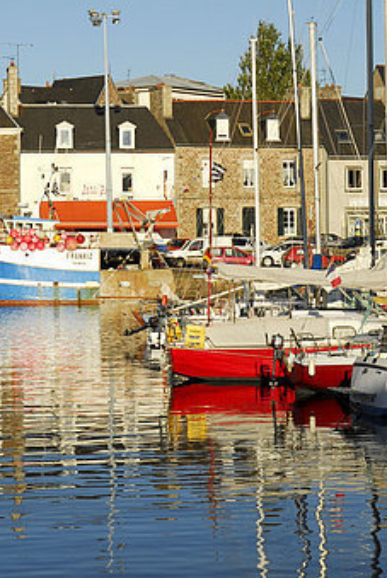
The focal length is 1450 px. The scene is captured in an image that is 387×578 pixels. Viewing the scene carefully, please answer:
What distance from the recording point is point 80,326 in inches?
2552

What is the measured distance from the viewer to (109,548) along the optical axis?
60.4 feet

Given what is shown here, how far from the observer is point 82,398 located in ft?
119

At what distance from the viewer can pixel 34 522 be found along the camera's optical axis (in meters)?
20.2

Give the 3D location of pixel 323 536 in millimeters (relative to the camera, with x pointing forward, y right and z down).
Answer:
(19154, 1704, 3251)

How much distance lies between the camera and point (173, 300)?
169 feet

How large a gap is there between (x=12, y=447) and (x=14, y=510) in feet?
22.3

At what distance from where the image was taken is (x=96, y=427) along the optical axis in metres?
30.7

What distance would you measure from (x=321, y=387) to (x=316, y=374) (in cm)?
39

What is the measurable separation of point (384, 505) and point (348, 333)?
53.5 feet

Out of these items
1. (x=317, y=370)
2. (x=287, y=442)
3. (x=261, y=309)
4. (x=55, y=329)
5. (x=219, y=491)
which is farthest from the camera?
(x=55, y=329)

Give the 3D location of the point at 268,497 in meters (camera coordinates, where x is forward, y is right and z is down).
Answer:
(22.39, 1.15, 3.20)

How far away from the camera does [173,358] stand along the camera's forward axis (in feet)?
124

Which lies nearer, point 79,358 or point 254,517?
point 254,517

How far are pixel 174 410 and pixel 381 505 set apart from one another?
12.7 metres

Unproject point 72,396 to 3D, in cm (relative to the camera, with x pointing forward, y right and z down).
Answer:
(3678, -306, 272)

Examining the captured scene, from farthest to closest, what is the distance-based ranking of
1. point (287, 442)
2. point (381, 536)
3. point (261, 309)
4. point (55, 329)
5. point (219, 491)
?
point (55, 329)
point (261, 309)
point (287, 442)
point (219, 491)
point (381, 536)

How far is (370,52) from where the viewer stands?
44562 mm

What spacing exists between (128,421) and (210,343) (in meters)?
6.74

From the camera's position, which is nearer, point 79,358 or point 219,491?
point 219,491

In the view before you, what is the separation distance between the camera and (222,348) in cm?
3780

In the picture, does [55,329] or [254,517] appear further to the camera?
[55,329]

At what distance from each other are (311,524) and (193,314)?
25.0 m
